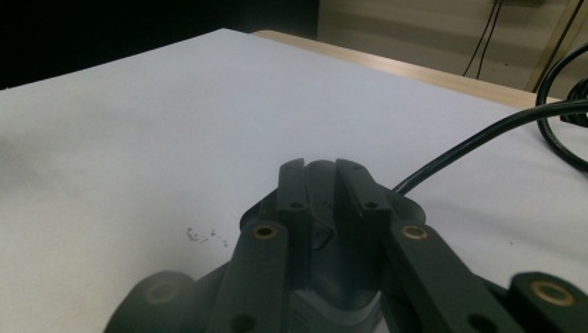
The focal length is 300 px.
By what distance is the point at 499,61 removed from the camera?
120.5 cm

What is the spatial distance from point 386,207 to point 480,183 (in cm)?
18.1

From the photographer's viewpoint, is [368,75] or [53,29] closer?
[368,75]

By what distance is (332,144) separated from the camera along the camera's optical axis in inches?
10.29

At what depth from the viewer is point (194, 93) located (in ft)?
1.14

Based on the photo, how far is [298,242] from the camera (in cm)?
7.9

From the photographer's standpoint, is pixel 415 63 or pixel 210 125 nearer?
pixel 210 125

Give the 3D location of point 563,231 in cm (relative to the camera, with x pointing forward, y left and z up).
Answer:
(18.4, -16.6, -4.0)

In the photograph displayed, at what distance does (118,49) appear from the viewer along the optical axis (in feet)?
2.25

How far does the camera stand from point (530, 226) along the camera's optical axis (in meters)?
0.19

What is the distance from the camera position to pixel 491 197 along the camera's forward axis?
8.14 inches

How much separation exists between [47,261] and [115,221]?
0.132 ft

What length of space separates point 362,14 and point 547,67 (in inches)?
30.71

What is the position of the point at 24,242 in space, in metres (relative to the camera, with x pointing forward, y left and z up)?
(0.188, 0.169, -0.048)

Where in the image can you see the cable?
(486, 139)

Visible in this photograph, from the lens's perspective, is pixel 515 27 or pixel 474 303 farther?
pixel 515 27

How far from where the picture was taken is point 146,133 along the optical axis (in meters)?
0.28

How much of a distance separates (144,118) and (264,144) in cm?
13.7
